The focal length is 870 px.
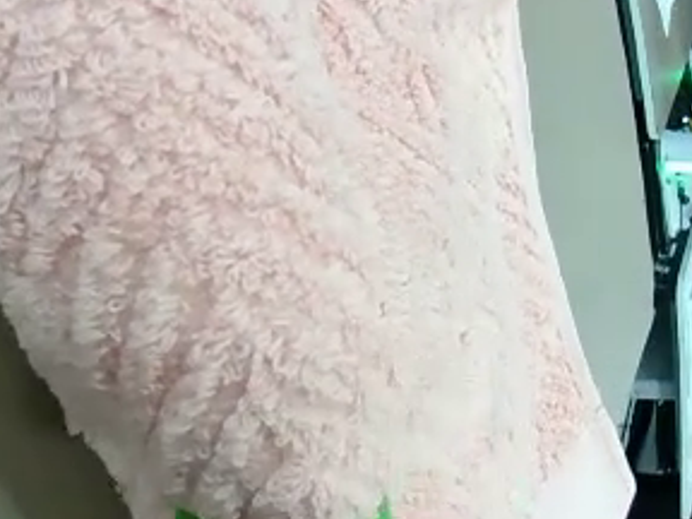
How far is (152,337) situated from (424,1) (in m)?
0.083

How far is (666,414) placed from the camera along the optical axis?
7.348 feet

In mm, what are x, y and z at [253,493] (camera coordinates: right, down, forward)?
(-14, 35, 127)

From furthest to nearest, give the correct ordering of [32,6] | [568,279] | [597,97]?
[597,97] > [568,279] > [32,6]

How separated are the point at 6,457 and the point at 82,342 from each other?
44mm

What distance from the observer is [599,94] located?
2.019 ft

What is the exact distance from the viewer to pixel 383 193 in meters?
0.147

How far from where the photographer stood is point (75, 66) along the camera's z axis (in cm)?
11.6

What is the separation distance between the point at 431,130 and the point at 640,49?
4.757 feet

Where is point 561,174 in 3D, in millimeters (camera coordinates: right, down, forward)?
(126, -50, 498)

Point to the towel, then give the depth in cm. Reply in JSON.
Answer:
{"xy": [246, 181], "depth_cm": 12.7}

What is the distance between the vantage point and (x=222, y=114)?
126 mm

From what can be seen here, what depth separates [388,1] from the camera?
0.154 meters

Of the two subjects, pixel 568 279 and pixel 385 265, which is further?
pixel 568 279

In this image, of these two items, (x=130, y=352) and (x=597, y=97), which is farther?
(x=597, y=97)

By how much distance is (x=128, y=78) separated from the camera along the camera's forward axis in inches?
4.70

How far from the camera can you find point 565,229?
0.498 m

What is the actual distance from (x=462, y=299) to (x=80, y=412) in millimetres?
76
